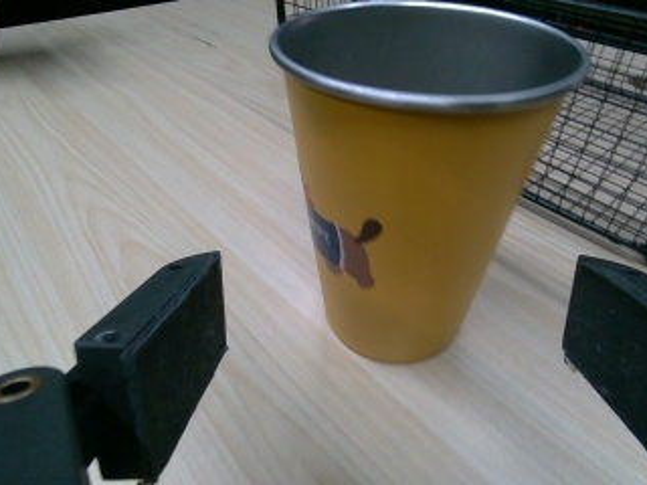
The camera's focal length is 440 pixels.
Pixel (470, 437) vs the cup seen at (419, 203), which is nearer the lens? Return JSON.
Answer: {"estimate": "cup seen at (419, 203)"}
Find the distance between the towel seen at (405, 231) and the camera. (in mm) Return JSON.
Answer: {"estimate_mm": null}
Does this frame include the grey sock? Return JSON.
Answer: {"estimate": false}
